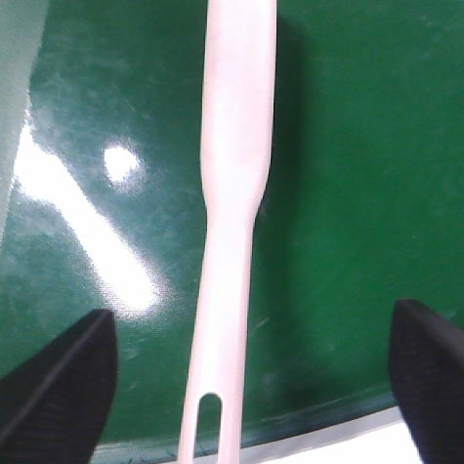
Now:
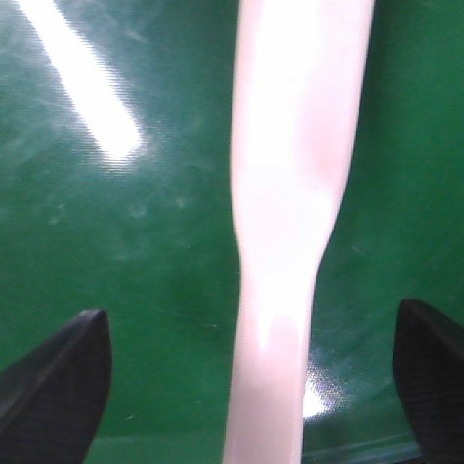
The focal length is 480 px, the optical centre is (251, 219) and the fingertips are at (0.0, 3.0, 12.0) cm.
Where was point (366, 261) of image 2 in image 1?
[305, 251]
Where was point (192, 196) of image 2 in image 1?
[183, 211]
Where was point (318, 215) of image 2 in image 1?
[249, 180]
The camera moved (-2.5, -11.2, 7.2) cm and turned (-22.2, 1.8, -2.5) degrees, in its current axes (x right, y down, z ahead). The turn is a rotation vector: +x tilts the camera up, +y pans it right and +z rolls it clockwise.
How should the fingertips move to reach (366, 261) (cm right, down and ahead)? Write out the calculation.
In image 1: (305, 251)
Lens distortion: small
Corrected for the turn = (305, 251) rotated by (22.2, -1.8, 2.5) degrees = (295, 62)
Shift in y = 62 − 261 = -199 px
Pixels from centre = 62 − 219 = -157 px
Depth = (focal length × move down − pixels from centre × move ahead) / shift = (480 × (-11.2) − (-157) × 7.2) / (-199) = (-5376 − (-1130.4)) / (-199) = -4245.6 / (-199) = 21.3 cm
Right of the camera = (x − centre x) × depth / focal length = (366 − 251) × 21.3 / 480 = 5.1 cm
Down from the camera = (y − centre y) × depth / focal length = (261 − 219) × 21.3 / 480 = 1.9 cm
Offset = (right, down, depth) − fingertips = (5.1, 1.9, 21.3) − (0.0, 3.0, 12.0) = (5.1, -1.1, 9.3) cm
Between the fingers? no
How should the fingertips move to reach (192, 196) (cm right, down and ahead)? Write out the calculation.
In image 1: (183, 211)
Lens distortion: small
Corrected for the turn = (183, 211) rotated by (22.2, -1.8, 2.5) degrees = (165, 9)
Shift in y = 9 − 196 = -187 px
Pixels from centre = 9 − 219 = -210 px
Depth = (focal length × move down − pixels from centre × move ahead) / shift = (480 × (-11.2) − (-210) × 7.2) / (-187) = (-5376 − (-1512)) / (-187) = -3864 / (-187) = 20.7 cm
Right of the camera = (x − centre x) × depth / focal length = (192 − 251) × 20.7 / 480 = -2.5 cm
Down from the camera = (y − centre y) × depth / focal length = (196 − 219) × 20.7 / 480 = -1.0 cm
Offset = (right, down, depth) − fingertips = (-2.5, -1.0, 20.7) − (0.0, 3.0, 12.0) = (-2.5, -4.0, 8.7) cm
Between the fingers? no
